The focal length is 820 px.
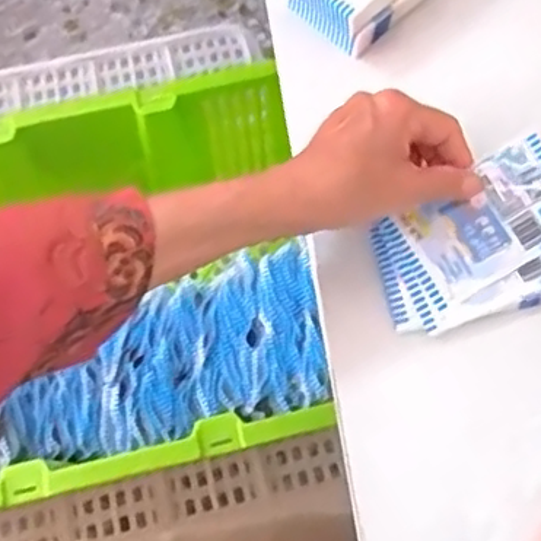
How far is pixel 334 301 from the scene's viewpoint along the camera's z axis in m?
0.481

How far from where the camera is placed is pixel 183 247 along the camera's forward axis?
416mm

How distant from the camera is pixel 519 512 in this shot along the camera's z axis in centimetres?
42.7

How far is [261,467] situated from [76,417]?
0.189 metres

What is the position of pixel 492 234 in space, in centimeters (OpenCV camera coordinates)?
(12.9, -2.1, 47.7)

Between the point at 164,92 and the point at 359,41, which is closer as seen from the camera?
the point at 359,41

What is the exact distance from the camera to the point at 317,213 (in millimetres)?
438

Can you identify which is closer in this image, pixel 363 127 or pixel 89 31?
pixel 363 127

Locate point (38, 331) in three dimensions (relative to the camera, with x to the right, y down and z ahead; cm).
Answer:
(-10.5, 2.8, 37.7)

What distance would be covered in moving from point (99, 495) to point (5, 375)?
0.450 m

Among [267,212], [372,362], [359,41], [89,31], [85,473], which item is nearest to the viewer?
[267,212]

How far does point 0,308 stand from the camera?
37.2 cm

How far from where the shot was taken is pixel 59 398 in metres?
0.740

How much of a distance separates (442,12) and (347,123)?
0.182 metres

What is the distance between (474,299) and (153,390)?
35.3cm

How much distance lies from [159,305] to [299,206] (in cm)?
36.5

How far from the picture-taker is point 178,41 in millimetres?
1004

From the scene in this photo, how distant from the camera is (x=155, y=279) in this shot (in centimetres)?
42.0

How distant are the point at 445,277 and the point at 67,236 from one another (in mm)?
211

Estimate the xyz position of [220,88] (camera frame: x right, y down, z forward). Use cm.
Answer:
(-4.7, -17.3, 77.2)

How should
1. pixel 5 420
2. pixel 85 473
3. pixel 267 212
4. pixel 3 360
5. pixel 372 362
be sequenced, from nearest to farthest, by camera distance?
pixel 3 360 < pixel 267 212 < pixel 372 362 < pixel 85 473 < pixel 5 420

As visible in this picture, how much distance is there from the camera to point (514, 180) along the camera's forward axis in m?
0.476

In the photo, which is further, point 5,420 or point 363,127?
point 5,420
